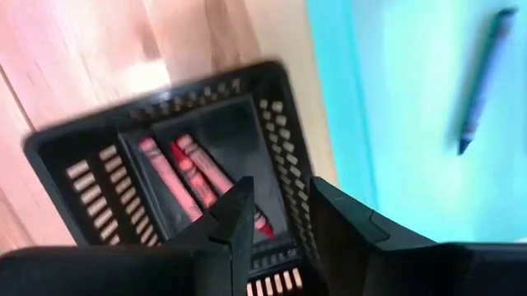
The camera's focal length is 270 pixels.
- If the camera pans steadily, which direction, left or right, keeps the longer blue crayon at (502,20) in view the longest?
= right
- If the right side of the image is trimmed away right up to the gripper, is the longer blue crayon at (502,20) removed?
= yes
